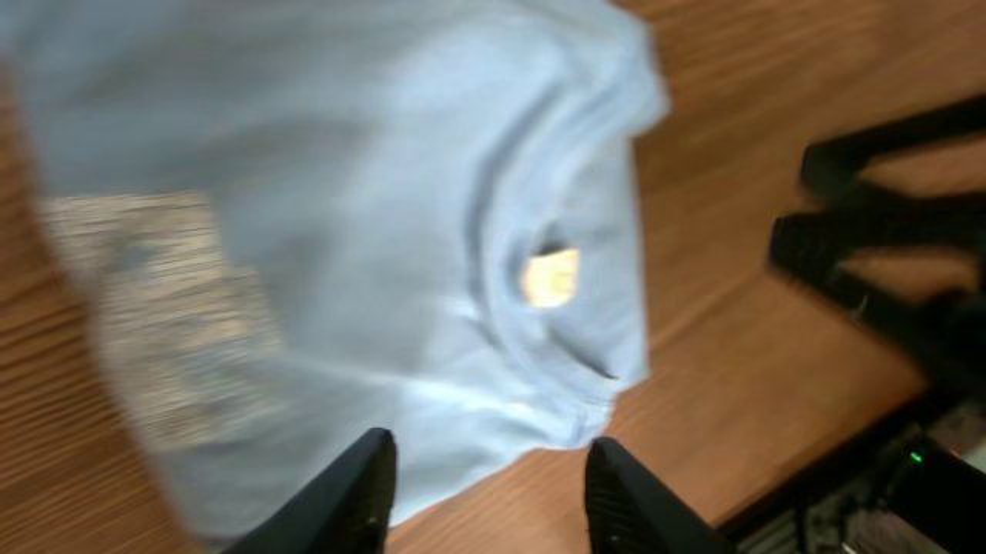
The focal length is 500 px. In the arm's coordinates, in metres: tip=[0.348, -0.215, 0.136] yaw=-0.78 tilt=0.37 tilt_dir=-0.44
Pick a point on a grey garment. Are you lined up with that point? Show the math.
Grey garment: at (319, 160)
Spot straight below the gripper: (396, 276)
Error right in the picture ~ -0.023 m
Error up in the picture ~ 0.045 m
Picture right, in the arm's axes = (cos(yaw), sin(yaw)) = (cos(-0.78), sin(-0.78)) = (0.711, -0.703)
Picture up, in the arm's axes = (-sin(yaw), cos(yaw)) = (0.703, 0.711)
Move = error right * picture right + error up * picture up = -0.023 * (0.711, -0.703) + 0.045 * (0.703, 0.711) = (0.015, 0.048) m
Goal = tip + move = (0.348, -0.215) + (0.015, 0.048) = (0.363, -0.167) m
Distance to move = sqrt(0.015**2 + 0.048**2) = 0.050 m
Lined up (within 0.02 m)? 0.050 >= 0.02, so no
